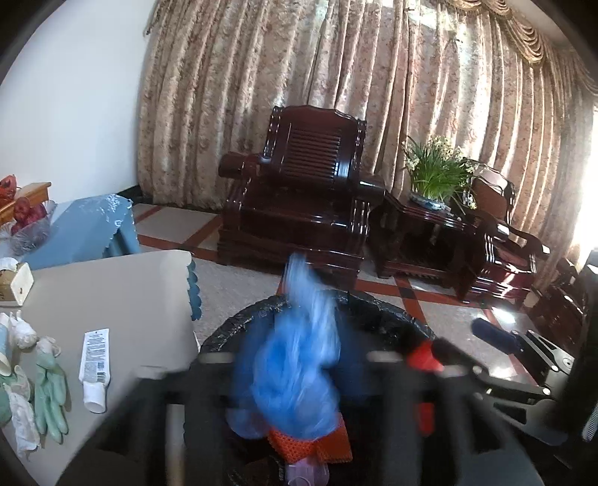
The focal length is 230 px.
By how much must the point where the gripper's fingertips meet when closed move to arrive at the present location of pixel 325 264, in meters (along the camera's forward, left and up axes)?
(1.051, -0.136, -0.015)

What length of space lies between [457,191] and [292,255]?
1086 millimetres

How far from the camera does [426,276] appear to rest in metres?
1.414

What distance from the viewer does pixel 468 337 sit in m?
0.967

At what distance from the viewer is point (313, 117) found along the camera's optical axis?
1446 millimetres

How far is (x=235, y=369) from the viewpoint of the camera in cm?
7.6

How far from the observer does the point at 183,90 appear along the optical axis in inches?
57.83

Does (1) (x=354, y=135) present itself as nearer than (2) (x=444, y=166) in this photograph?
No

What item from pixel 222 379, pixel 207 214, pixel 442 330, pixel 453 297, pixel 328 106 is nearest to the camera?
pixel 222 379

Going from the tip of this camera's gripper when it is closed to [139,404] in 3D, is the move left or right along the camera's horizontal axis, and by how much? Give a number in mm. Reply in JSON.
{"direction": "left", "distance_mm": 53}

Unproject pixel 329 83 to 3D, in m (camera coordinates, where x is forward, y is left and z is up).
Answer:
(1.376, -0.230, 1.299)

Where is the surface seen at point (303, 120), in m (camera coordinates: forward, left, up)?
(1.463, -0.030, 0.969)

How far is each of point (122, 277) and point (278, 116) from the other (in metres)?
1.523

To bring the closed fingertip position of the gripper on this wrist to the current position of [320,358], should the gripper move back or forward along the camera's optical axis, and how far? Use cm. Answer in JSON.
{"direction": "back", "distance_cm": 5.1}

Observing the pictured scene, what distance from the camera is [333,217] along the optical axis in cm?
119.1

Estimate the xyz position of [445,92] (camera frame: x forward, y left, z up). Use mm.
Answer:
(1274, -1241, 1376)

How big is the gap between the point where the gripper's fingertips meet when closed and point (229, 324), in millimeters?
170

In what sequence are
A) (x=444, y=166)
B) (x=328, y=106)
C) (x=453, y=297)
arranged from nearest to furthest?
(x=444, y=166), (x=453, y=297), (x=328, y=106)

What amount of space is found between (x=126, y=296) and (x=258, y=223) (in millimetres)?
882

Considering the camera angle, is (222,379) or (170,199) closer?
(222,379)

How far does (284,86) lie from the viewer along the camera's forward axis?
144.8 centimetres

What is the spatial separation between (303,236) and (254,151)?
3.380 ft

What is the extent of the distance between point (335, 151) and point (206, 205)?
1.225 metres

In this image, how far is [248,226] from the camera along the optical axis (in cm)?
116.7

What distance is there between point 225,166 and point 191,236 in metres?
0.691

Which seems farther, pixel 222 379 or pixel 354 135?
pixel 354 135

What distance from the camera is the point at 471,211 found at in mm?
1274
